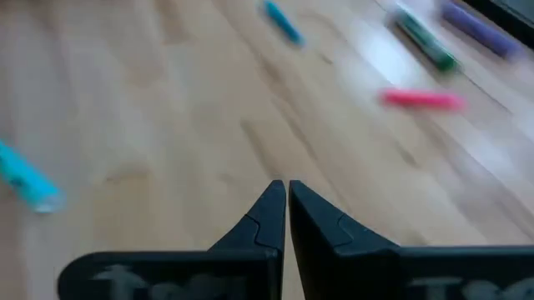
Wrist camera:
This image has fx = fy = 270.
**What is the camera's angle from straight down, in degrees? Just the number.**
32

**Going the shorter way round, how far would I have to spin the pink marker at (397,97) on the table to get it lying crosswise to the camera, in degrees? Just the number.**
3

